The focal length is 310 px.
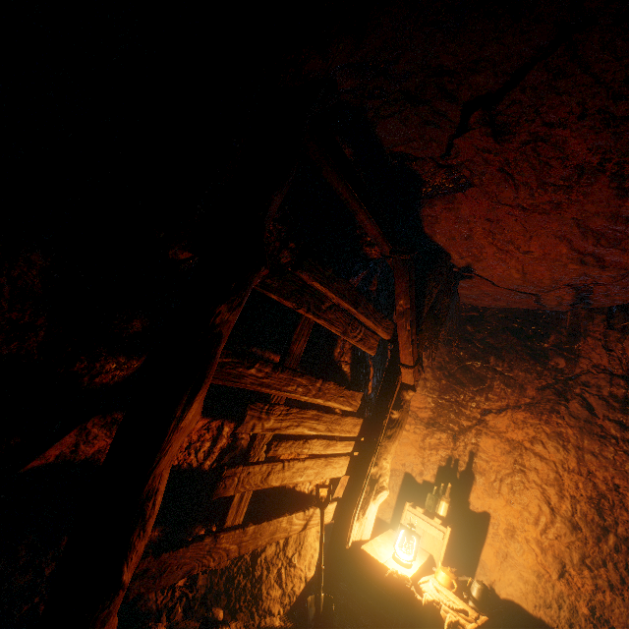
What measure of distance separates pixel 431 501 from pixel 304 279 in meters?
4.05

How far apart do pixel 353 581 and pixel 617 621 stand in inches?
123

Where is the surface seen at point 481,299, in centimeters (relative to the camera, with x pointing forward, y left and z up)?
(551, -292, 27)

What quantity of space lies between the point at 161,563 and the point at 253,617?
166 cm

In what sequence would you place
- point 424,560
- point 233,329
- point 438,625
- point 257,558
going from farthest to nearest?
point 424,560 → point 438,625 → point 257,558 → point 233,329

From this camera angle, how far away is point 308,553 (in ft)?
11.3

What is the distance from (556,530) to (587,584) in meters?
0.58

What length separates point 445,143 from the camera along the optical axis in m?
2.64

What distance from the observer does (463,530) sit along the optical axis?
16.2ft

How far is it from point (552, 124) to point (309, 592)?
4759 mm

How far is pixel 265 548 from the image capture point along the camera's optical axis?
319 cm

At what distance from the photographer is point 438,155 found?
2.83 metres

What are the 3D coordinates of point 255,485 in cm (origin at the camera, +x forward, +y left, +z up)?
(259, 49, -140)

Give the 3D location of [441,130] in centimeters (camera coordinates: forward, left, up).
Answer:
(253, -102, 148)

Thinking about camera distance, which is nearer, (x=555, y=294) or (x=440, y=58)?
(x=440, y=58)

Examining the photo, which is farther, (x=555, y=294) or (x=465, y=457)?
(x=465, y=457)

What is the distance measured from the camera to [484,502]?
192 inches

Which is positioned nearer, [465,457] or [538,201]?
[538,201]

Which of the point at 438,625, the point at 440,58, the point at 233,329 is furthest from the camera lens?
the point at 438,625

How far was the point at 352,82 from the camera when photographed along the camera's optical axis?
2121 millimetres

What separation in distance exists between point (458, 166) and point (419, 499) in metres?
4.81

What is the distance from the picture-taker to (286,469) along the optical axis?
2891 mm

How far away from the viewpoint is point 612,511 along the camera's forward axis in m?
3.97
